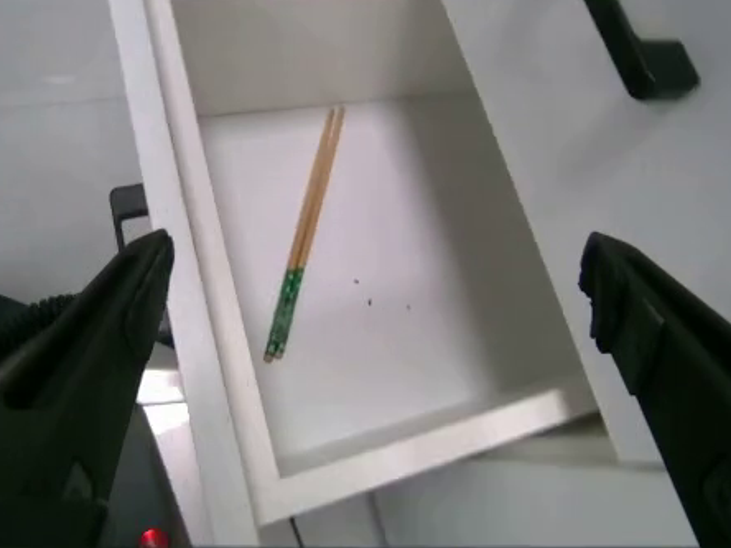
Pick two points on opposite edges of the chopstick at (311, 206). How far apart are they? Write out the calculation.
Physical span ≈ 21.9 cm
Edge pixels: (273, 358), (337, 107)
Apparent span = √((337 - 273)² + (358 - 107)²) = 259 px
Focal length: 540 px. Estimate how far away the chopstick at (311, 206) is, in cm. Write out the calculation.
Distance from the camera = focal length · physical span / apparent span = 540 · 21.9 / 259 = 45.7 cm
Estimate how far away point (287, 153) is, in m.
0.455
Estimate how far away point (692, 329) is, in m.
0.088
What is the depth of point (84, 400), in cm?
8.0
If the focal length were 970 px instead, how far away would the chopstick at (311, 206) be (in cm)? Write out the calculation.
Distance from the camera = focal length · physical span / apparent span = 970 · 21.9 / 259 = 82.0 cm
